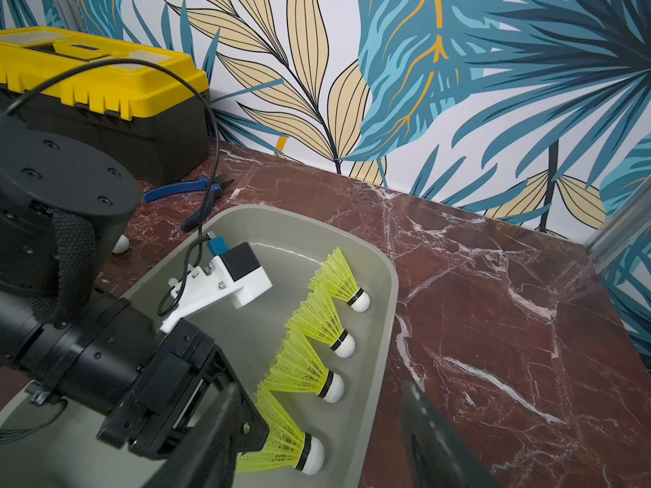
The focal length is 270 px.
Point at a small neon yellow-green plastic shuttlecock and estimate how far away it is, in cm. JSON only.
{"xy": [298, 373], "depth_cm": 26.4}
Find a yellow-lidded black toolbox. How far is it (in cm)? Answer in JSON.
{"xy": [121, 107], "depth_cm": 39.5}
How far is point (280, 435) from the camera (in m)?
0.228
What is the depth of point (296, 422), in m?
0.267
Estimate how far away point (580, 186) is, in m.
0.500
